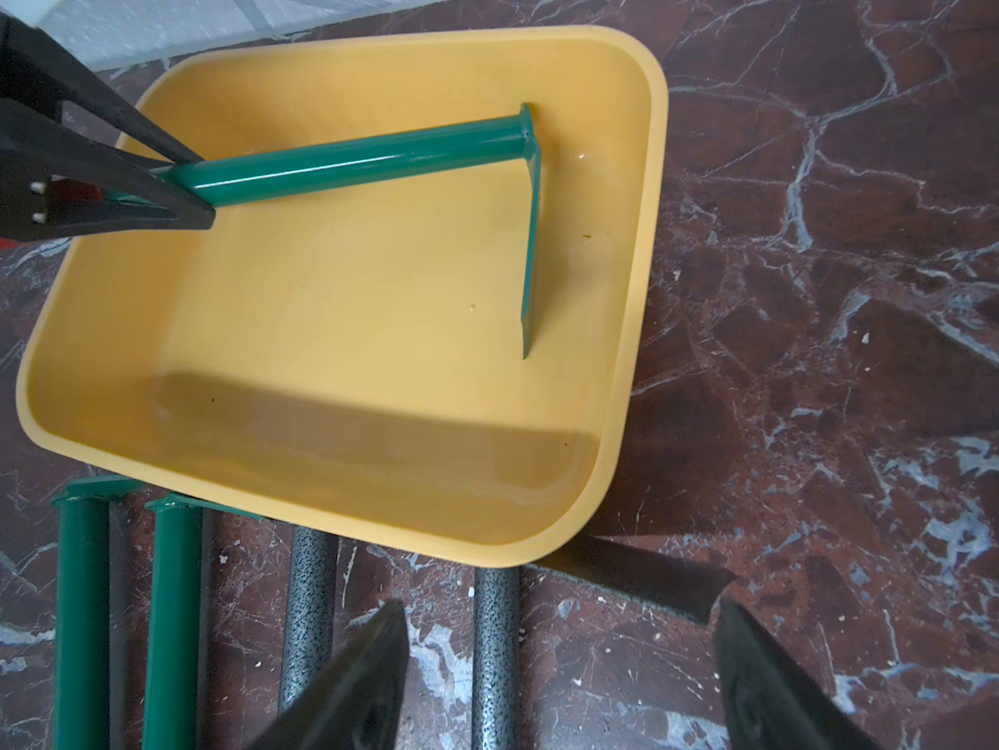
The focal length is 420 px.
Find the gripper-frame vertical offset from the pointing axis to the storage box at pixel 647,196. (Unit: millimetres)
Up: 71 mm

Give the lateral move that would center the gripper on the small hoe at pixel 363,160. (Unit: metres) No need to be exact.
Left: 0.11 m

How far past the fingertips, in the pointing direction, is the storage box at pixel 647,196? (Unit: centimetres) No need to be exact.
14 cm

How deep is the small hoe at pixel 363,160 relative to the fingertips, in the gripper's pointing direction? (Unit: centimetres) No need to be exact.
20 cm

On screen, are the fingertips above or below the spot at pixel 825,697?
Above

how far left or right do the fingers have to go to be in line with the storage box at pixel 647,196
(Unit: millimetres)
Right: 38 mm

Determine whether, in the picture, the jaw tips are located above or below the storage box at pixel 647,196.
Below

